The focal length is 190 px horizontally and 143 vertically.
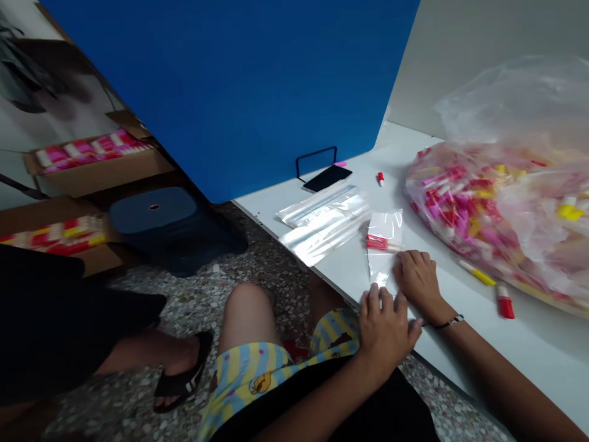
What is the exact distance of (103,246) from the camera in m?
0.935

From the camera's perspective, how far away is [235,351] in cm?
38.3

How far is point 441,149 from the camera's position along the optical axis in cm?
46.9

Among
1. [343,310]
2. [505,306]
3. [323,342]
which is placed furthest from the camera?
[343,310]

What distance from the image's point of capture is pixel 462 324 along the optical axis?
25.3cm

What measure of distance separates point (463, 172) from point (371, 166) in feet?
0.965

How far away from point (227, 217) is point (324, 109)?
102.6cm

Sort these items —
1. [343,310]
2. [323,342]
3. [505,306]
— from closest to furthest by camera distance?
[505,306] → [323,342] → [343,310]

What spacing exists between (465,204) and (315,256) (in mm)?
331

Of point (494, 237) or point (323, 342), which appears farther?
point (323, 342)

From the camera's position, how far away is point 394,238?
39.0 centimetres

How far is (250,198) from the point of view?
537 millimetres

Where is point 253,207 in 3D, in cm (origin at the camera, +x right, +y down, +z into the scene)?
(-10.0, -4.5, 51.6)

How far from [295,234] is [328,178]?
0.276 metres

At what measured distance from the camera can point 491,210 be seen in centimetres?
28.6

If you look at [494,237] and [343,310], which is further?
[343,310]

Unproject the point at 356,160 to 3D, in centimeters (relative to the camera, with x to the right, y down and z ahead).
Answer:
(21.3, -27.5, 63.4)

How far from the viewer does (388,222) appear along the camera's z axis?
403mm

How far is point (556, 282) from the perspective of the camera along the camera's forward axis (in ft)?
0.739

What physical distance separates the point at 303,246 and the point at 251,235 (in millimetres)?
861

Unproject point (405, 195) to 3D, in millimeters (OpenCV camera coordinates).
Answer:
(309, -94, 492)

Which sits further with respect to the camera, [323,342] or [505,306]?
[323,342]

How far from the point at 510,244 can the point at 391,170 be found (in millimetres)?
430
